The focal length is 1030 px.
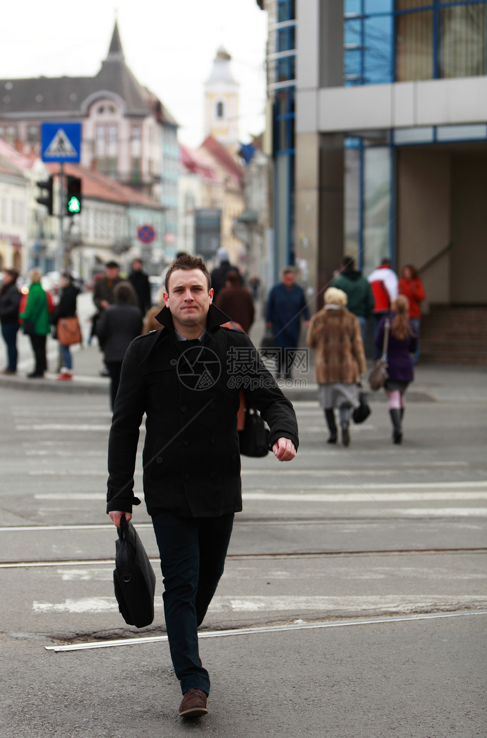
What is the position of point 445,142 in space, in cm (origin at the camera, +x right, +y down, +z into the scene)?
(428, -481, 2186)

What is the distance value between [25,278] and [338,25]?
192 feet

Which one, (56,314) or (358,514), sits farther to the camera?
(56,314)

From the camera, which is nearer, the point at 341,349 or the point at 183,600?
the point at 183,600

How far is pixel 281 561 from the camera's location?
6.43m

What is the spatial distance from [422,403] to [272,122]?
1360cm

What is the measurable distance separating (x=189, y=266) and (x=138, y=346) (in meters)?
0.38

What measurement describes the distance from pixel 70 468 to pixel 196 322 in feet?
19.2

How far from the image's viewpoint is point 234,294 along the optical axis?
13.8 meters

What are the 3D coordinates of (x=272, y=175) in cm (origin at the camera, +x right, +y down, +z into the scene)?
(81, -541, 2873)

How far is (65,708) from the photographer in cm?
405

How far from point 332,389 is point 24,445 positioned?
3.38m

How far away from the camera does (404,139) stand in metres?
22.5

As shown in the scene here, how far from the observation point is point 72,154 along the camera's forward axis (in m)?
18.0

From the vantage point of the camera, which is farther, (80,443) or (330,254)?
(330,254)

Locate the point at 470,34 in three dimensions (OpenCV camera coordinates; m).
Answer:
(4.70, -6.92, 21.30)

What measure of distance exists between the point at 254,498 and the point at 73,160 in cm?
1140

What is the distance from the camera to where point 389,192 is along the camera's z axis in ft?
76.0

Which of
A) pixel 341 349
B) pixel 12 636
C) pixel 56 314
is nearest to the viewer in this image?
pixel 12 636

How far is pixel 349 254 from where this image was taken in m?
23.5

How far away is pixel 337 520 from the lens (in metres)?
7.64

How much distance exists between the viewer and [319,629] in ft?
16.7

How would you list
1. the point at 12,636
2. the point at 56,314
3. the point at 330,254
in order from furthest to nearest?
1. the point at 330,254
2. the point at 56,314
3. the point at 12,636
